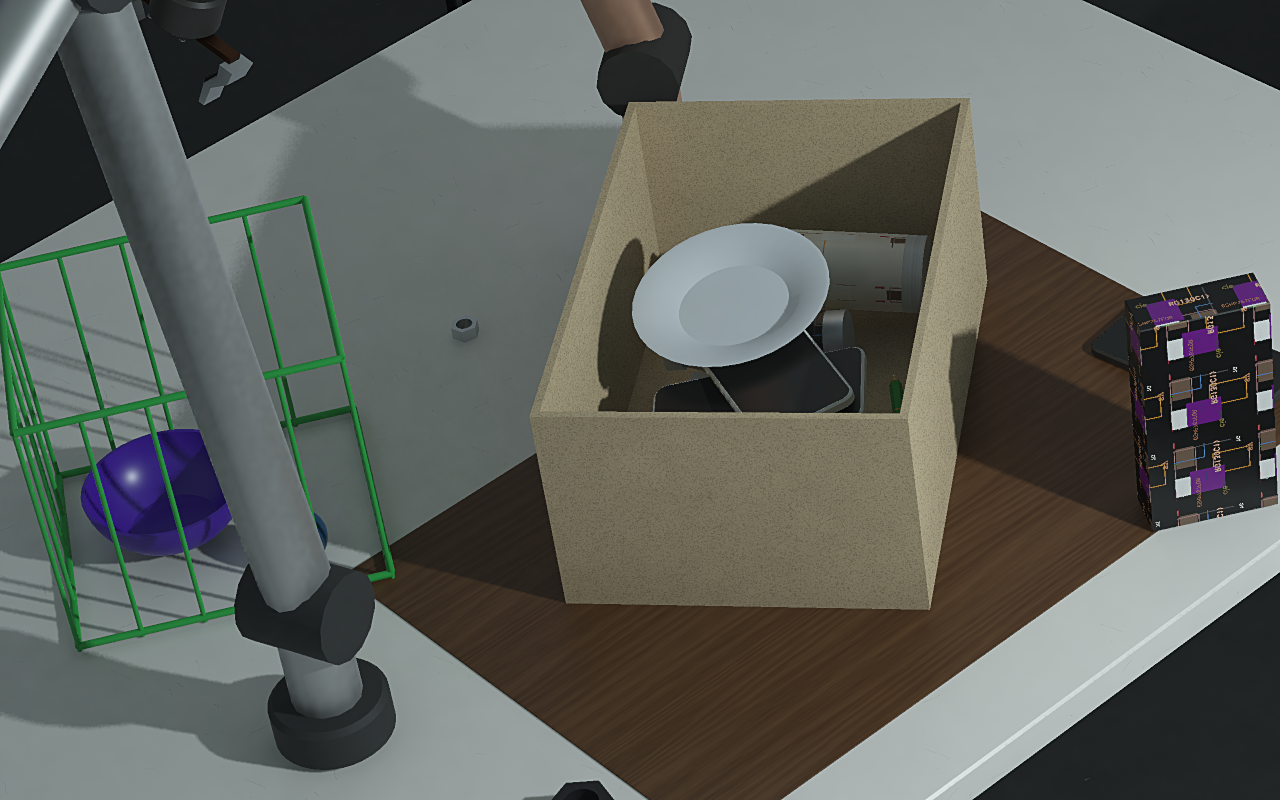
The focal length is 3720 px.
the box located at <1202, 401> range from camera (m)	2.5
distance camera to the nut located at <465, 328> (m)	2.9
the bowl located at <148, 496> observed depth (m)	2.8
